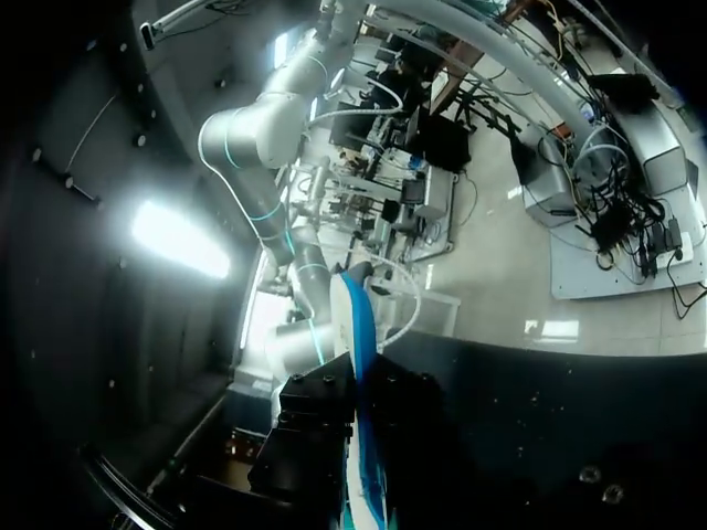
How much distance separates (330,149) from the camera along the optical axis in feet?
18.19

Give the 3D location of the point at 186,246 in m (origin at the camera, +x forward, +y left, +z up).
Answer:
(2.254, 2.207, 0.337)

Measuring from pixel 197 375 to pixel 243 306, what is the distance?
236.4cm

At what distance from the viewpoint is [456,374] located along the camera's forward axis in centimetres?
36.0

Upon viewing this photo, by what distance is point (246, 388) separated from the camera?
1.58 meters

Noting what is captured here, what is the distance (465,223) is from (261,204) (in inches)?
62.34

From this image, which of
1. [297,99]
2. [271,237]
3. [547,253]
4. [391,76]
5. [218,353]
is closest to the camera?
[297,99]

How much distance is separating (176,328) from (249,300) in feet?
9.00

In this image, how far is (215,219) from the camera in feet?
11.26

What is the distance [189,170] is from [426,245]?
120.41 inches

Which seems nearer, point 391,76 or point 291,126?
point 291,126

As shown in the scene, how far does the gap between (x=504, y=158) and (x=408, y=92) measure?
1.27 meters

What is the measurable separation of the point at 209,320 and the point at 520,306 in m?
5.61

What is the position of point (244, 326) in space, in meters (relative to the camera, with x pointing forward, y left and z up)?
(5.640, 3.255, -1.426)

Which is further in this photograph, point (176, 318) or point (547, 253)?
point (176, 318)

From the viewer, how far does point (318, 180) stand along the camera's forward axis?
5.677 ft

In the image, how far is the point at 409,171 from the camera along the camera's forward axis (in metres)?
2.38

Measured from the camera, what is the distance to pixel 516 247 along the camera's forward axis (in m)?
1.09

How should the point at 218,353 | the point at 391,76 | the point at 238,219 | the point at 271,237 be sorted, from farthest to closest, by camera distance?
the point at 218,353, the point at 238,219, the point at 391,76, the point at 271,237

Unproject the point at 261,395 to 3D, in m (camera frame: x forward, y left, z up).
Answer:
(1.500, 0.798, -0.945)

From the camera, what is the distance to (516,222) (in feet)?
3.67

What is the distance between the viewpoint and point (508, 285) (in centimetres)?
109.7

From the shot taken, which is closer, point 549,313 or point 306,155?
point 549,313
